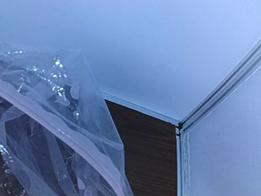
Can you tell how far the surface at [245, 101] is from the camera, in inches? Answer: Estimated at 16 inches.
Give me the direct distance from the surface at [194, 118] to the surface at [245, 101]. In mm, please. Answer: Approximately 187 millimetres.
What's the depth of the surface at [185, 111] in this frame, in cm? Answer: It's about 58 centimetres away.
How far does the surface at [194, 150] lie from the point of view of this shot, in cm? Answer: Roughly 52 centimetres from the viewpoint.
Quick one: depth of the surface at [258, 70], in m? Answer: Approximately 0.39 metres.
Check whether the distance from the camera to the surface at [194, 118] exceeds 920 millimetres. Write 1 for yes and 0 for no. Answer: 0
